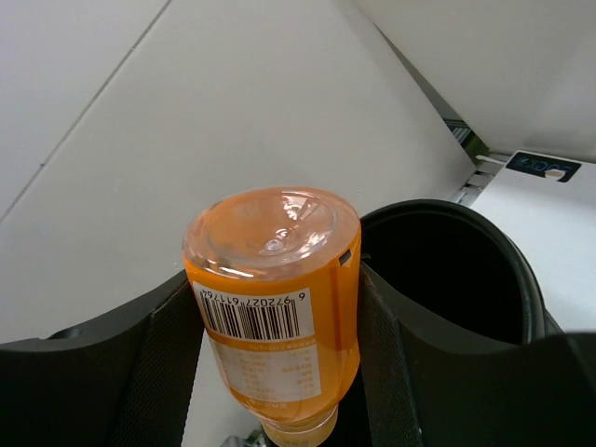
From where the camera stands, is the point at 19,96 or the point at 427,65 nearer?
the point at 19,96

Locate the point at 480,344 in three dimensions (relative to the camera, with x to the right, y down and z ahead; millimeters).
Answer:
(35, 22, 70)

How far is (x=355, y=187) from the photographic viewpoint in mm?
637

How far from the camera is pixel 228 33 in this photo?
0.486 m

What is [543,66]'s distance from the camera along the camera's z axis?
407 millimetres

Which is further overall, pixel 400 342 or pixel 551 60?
pixel 551 60

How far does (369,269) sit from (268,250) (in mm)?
42

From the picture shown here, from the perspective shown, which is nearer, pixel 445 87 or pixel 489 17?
pixel 489 17

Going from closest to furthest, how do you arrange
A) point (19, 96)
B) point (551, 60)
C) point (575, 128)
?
point (551, 60) → point (19, 96) → point (575, 128)

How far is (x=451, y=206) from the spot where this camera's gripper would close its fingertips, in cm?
17.5

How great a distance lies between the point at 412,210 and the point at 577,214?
1.030ft

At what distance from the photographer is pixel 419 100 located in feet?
2.033

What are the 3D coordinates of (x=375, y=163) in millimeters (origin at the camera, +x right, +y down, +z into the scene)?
(135, -114, 635)

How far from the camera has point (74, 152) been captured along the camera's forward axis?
0.467 m

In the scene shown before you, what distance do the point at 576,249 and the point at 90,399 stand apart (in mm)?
548

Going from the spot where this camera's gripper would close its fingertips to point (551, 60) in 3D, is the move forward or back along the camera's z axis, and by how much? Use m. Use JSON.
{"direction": "forward", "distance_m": 0.242}

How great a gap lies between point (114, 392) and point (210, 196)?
498 millimetres

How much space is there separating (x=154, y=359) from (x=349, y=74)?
555 millimetres

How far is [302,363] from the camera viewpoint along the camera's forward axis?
11.6 cm

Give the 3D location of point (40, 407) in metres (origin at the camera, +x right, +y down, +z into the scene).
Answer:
(-0.040, 0.028, 0.057)

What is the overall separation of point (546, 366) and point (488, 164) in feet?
2.376

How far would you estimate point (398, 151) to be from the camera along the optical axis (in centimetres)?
64.1

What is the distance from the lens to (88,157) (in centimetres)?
47.5

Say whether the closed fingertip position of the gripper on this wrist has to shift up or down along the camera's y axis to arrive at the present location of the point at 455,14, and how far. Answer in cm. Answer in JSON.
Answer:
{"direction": "up", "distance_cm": 26.7}

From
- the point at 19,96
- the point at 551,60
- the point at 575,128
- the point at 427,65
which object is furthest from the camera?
the point at 427,65

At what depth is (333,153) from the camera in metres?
0.599

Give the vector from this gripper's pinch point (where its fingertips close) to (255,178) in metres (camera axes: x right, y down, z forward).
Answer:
(-0.060, -0.096, 0.420)
